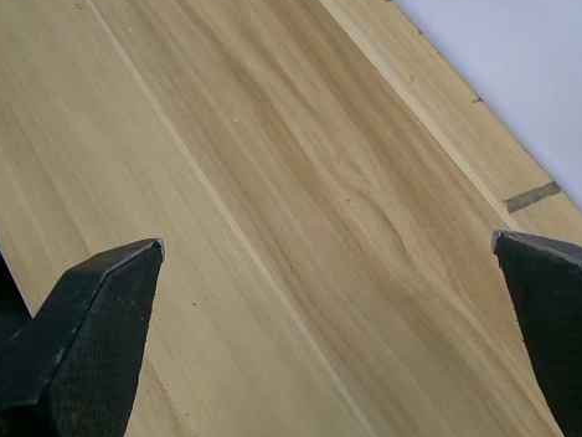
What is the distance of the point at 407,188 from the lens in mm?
282

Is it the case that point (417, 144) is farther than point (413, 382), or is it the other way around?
point (417, 144)

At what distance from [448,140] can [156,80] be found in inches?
7.19

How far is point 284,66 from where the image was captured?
0.984 ft

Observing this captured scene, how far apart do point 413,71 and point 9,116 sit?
248 millimetres

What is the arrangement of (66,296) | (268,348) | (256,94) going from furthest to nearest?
(256,94) > (268,348) > (66,296)

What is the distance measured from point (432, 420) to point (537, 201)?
0.505 ft

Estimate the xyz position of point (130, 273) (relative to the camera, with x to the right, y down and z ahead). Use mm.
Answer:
(-28, 10, 86)

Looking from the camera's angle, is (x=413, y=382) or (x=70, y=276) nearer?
(x=70, y=276)

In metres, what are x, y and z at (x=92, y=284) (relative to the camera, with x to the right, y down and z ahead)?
(-0.030, 0.010, 0.074)

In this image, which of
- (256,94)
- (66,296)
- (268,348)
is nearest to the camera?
(66,296)

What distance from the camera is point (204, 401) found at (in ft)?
0.713

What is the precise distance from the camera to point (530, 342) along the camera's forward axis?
0.293 feet

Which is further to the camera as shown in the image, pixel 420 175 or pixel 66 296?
pixel 420 175

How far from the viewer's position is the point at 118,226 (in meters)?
0.241

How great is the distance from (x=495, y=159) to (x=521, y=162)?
20mm

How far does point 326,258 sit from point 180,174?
8.9 centimetres

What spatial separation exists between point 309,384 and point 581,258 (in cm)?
17.0

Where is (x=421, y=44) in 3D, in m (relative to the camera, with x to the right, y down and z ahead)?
(0.092, -0.123, 0.336)

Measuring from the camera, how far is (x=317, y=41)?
31.4cm

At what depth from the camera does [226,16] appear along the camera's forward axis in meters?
0.306

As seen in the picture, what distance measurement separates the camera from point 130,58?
0.919ft

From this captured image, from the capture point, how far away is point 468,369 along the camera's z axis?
245 millimetres
